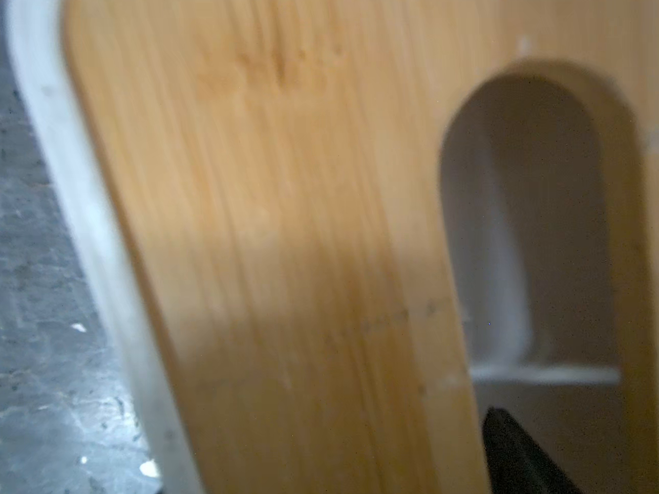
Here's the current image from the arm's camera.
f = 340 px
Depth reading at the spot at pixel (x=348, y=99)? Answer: 2.1 in.
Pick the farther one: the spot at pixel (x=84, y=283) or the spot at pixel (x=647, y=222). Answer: The spot at pixel (x=84, y=283).
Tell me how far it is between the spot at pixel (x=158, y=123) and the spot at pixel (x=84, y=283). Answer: 3.2 in.
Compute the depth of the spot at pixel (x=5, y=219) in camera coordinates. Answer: 4.4 in.
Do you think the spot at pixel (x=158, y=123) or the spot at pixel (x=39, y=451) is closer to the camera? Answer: The spot at pixel (x=158, y=123).
